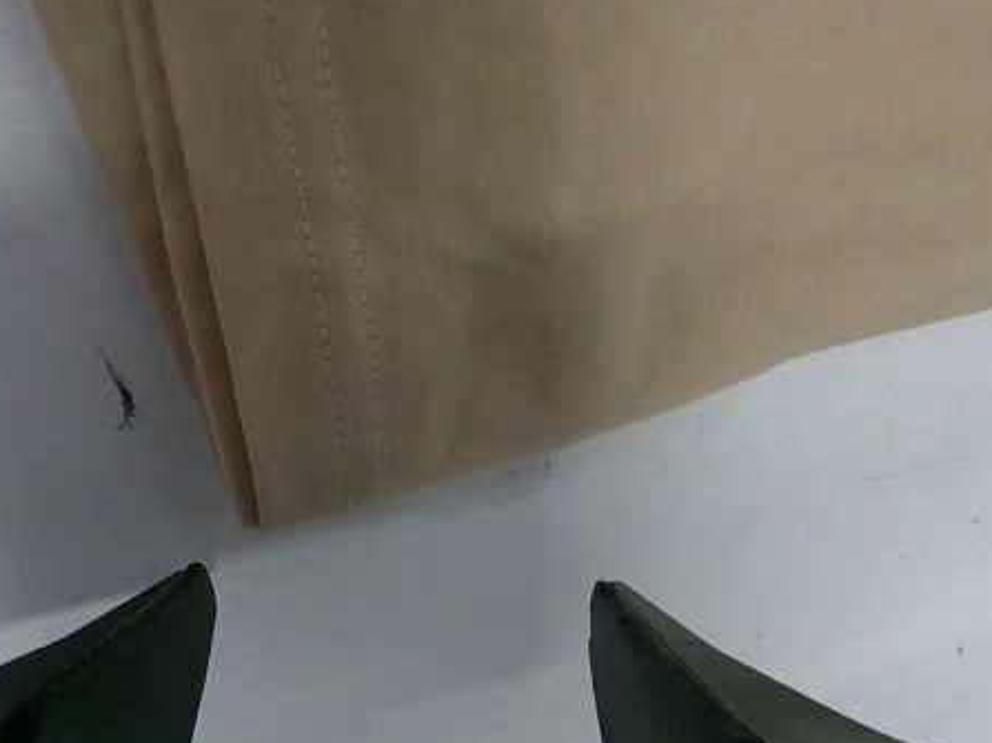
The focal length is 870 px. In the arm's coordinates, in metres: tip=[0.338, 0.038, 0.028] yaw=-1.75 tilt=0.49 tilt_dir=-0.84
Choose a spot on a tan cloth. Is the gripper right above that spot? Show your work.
Tan cloth: at (464, 211)
Where the gripper would land: (371, 537)
Error right in the picture: about 0.013 m
Error up in the picture: about 0.062 m
Picture right, in the arm's axes = (cos(yaw), sin(yaw)) = (cos(-1.75), sin(-1.75)) = (-0.178, -0.984)
Picture up, in the arm's axes = (-sin(yaw), cos(yaw)) = (0.984, -0.178)
Move = error right * picture right + error up * picture up = 0.013 * (-0.178, -0.984) + 0.062 * (0.984, -0.178) = (0.059, -0.024) m
Goal = tip + move = (0.338, 0.038) + (0.059, -0.024) = (0.397, 0.014) m
Length of the move = sqrt(0.059^2 + (-0.024)^2) = 0.064 m
Lined up (within 0.02 m)? 0.064 >= 0.02, so no
